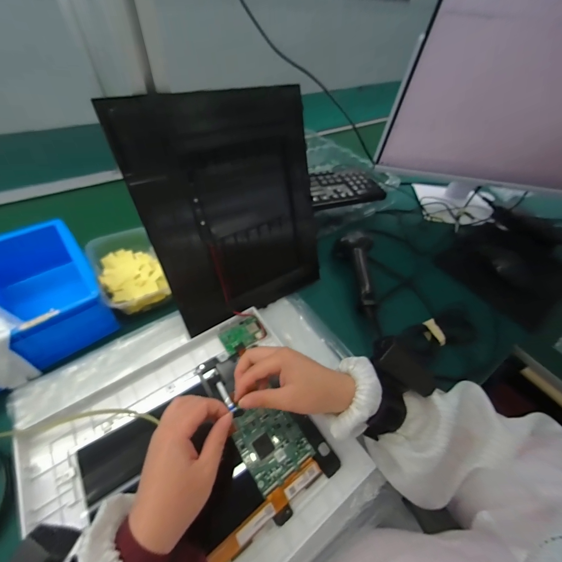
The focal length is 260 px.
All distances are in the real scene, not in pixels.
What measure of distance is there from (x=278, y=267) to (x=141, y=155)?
235 millimetres

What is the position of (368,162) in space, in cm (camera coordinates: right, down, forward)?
(22.2, -30.2, 66.6)

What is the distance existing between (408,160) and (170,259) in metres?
1.014

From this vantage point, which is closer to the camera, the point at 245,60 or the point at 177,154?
the point at 177,154

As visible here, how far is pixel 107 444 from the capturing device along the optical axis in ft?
0.991

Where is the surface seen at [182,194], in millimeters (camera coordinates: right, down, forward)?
(-113, -100, 302)

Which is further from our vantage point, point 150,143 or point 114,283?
point 114,283

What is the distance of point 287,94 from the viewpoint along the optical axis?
0.340 meters

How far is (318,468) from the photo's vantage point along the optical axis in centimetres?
28.7

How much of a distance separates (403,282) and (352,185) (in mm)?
232

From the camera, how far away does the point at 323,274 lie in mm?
476

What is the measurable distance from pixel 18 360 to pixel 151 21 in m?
0.615

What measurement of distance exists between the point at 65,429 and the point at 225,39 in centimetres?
71.0

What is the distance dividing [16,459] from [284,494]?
0.904ft

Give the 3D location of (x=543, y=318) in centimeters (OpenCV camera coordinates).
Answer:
(47.5, 6.8, 47.4)

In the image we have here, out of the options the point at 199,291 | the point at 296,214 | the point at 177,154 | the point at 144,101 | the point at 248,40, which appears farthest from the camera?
the point at 248,40

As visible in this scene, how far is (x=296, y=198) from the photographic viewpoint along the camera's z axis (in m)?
0.398

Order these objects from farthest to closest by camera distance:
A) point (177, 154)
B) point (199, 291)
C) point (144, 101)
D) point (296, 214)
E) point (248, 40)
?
point (248, 40) → point (296, 214) → point (199, 291) → point (177, 154) → point (144, 101)

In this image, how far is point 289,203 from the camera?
39.4 centimetres

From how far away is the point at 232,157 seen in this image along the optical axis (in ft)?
1.073

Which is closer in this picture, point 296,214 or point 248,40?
point 296,214

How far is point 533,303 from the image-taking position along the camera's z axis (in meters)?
0.471

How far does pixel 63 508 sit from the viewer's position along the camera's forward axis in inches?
10.14
